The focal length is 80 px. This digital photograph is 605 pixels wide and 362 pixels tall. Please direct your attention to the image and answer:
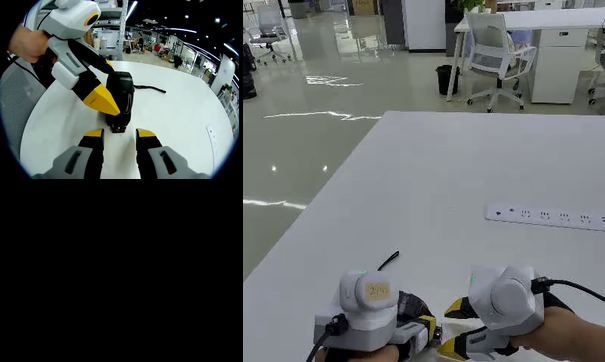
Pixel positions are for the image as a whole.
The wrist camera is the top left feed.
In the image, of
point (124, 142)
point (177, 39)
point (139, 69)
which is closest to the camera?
point (124, 142)

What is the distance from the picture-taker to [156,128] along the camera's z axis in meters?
0.142

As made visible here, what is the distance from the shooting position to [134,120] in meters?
0.158

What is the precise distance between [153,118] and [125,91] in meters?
0.104

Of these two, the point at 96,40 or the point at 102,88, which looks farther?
the point at 96,40

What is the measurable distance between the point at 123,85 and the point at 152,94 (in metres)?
0.149

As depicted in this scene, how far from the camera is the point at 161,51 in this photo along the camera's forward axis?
4.055 m

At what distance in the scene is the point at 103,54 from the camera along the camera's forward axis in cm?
82.3

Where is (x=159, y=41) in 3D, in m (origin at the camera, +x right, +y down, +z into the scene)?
(2.902, -3.872, 4.580)

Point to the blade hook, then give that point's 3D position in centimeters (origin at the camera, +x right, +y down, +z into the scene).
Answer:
[118, 129], at (-0.4, 6.6, 12.9)

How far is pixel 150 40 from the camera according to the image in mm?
4700

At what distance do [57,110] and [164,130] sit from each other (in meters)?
0.259

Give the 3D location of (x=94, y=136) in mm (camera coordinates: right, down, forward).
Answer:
(-31, 53, 80)

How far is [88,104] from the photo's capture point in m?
0.074

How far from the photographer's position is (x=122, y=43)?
75.3cm

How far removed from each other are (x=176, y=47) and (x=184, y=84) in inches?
230.47

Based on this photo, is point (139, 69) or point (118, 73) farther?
point (139, 69)

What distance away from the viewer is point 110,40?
871 millimetres
